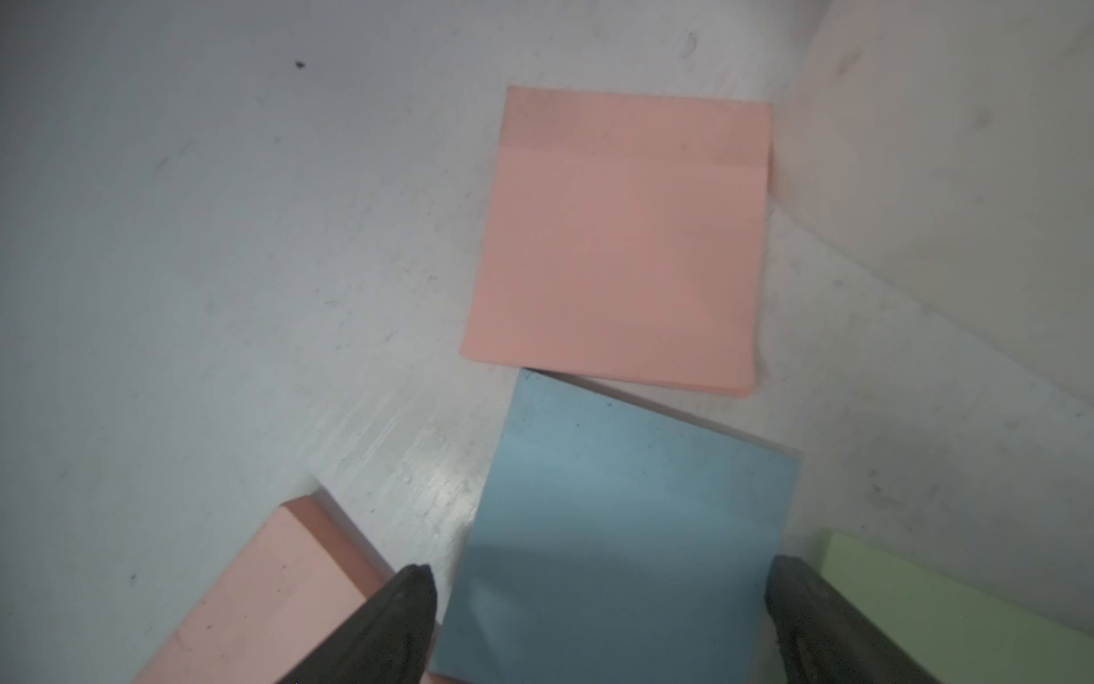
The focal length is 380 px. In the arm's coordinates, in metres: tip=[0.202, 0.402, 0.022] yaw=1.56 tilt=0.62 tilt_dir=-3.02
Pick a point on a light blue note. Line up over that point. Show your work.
Light blue note: pixel (632, 516)
Where the gripper would land: (587, 566)
Gap right in the image ≈ 0.012 m
Gap up in the image ≈ 0.012 m
Image right, in the arm's axes = (cos(yaw), sin(yaw)) = (cos(1.56), sin(1.56)) = (0.011, 1.000)
Image up, in the arm's axes = (-sin(yaw), cos(yaw)) = (-1.000, 0.011)
Move = gap right * image right + gap up * image up = 0.012 * (0.011, 1.000) + 0.012 * (-1.000, 0.011) = (-0.012, 0.012) m
Goal = tip + move = (0.202, 0.402) + (-0.012, 0.012) = (0.190, 0.414) m
Distance to move = sqrt((-0.012)^2 + 0.012^2) = 0.017 m
Lined up before moving (within 0.02 m)? 0.017 < 0.02, so yes
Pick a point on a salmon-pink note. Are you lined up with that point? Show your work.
Salmon-pink note: pixel (617, 286)
Where the gripper would land: (587, 566)
Gap right in the image ≈ 0.008 m
Gap up in the image ≈ 0.071 m
Image right, in the arm's axes = (cos(yaw), sin(yaw)) = (cos(1.56), sin(1.56)) = (0.011, 1.000)
Image up, in the arm's axes = (-sin(yaw), cos(yaw)) = (-1.000, 0.011)
Move = gap right * image right + gap up * image up = 0.008 * (0.011, 1.000) + 0.071 * (-1.000, 0.011) = (-0.071, 0.009) m
Goal = tip + move = (0.202, 0.402) + (-0.071, 0.009) = (0.131, 0.411) m
Distance to move = sqrt((-0.071)^2 + 0.009^2) = 0.072 m
Lined up (within 0.02 m)? 0.072 >= 0.02, so no
